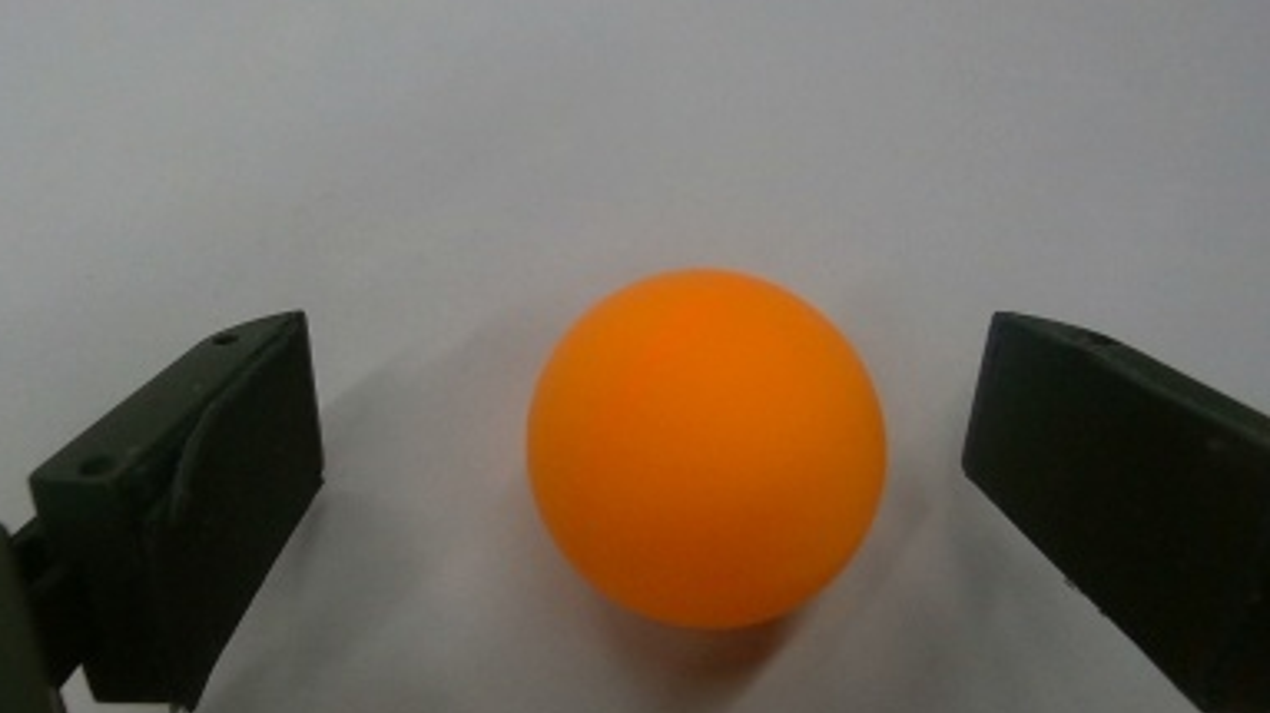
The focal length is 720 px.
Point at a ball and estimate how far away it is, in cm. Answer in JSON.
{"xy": [707, 446], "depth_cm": 7.2}
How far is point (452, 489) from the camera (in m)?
0.103
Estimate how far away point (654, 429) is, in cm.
7.3
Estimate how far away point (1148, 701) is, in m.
0.093
